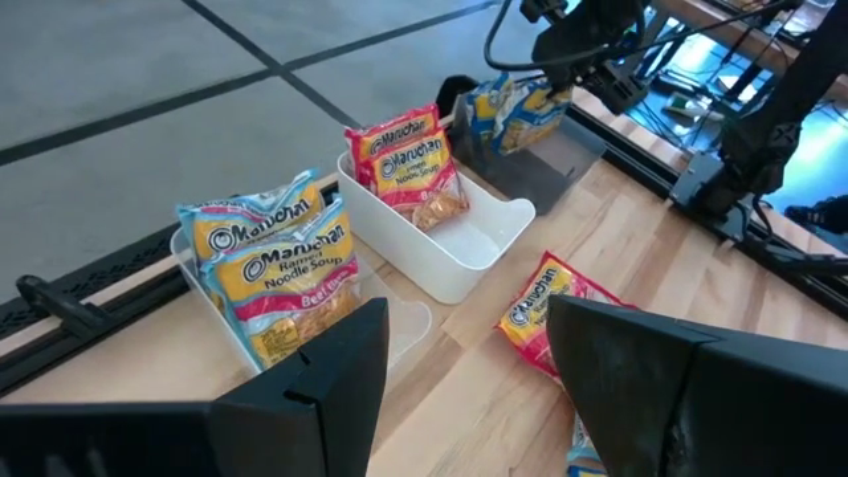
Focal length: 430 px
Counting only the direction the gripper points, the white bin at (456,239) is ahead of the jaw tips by 40 cm.
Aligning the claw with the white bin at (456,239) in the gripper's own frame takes 2 cm right and 12 cm down.
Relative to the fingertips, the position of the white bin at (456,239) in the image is higher.
